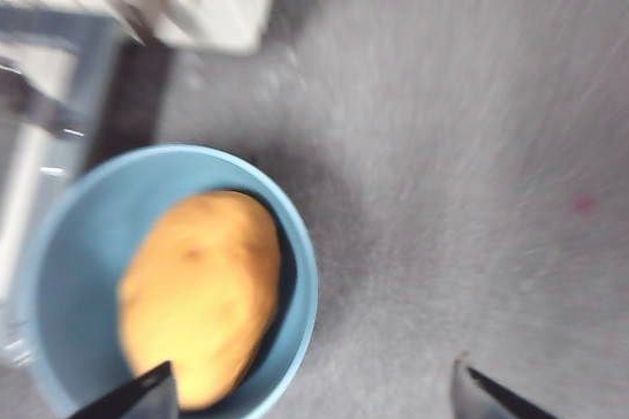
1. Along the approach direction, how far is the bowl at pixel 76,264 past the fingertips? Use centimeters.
10.4 cm
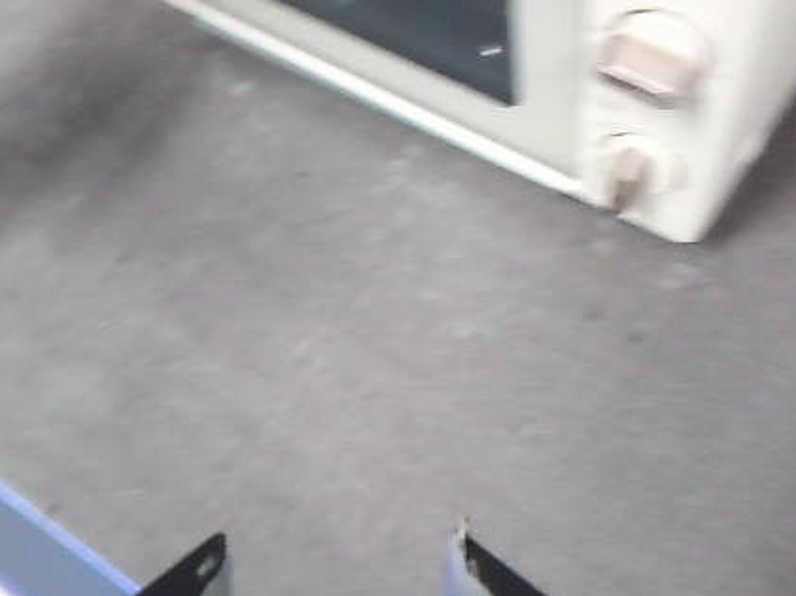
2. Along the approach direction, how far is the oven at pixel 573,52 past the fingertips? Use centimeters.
27.0 cm
